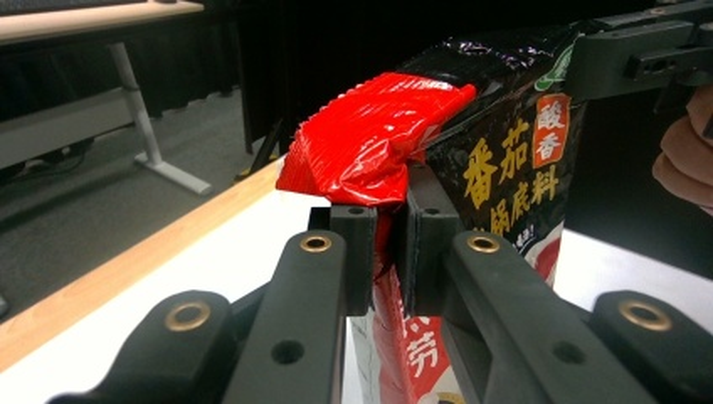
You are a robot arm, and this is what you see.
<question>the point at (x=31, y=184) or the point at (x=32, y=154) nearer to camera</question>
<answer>point at (x=32, y=154)</answer>
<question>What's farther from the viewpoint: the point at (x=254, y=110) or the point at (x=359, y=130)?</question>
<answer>point at (x=254, y=110)</answer>
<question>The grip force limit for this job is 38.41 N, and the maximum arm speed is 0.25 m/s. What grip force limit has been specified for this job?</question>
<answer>38.41 N</answer>
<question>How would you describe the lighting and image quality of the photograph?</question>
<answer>The foreground is brightly lit with glossy reflections, while the background is dark and the image is somewhat soft and grainy.</answer>
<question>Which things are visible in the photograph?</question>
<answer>The view includes black gripper fingers, red and black packaging with Chinese text, a white surface with a wooden edge, another table, a dark grey floor and part of a hand.</answer>
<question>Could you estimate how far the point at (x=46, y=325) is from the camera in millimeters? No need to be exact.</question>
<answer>328</answer>
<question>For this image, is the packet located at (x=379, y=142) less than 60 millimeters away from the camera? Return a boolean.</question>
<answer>false</answer>
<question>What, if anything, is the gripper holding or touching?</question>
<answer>The gripper is grasping red, glossy plastic packaging that bears printed Chinese characters.</answer>
